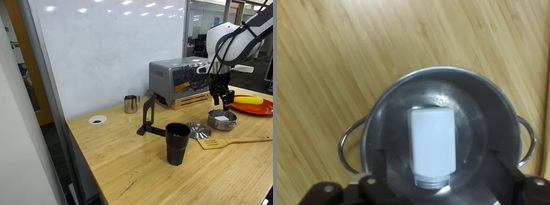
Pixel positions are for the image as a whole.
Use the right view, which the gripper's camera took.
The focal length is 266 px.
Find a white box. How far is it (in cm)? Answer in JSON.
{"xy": [433, 142], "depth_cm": 20.0}
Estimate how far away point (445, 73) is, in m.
0.198
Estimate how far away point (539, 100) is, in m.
0.249
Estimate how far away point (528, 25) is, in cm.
23.9
